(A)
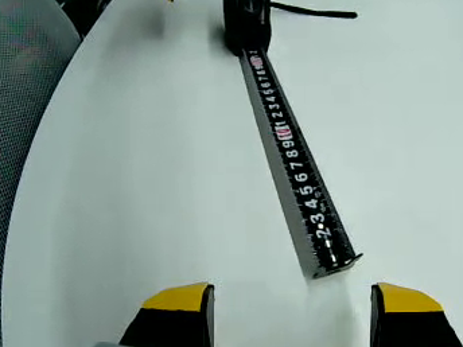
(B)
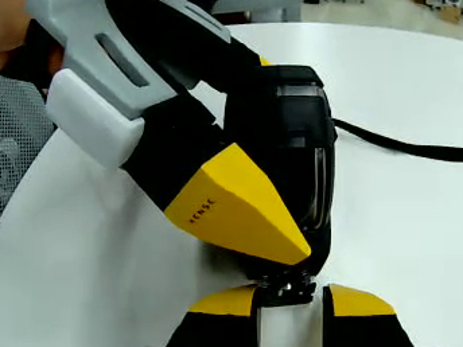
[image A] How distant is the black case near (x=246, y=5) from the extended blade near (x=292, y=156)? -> Approximately 17 centimetres
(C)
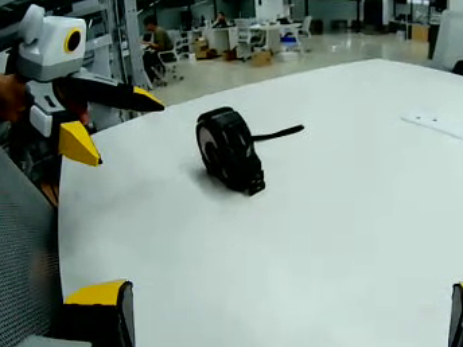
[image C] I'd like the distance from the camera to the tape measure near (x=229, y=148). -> Approximately 31 centimetres
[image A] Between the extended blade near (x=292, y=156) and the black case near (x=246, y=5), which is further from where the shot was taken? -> The black case
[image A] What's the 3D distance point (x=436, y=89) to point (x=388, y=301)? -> Approximately 27 centimetres
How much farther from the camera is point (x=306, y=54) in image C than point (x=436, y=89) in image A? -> 377 centimetres
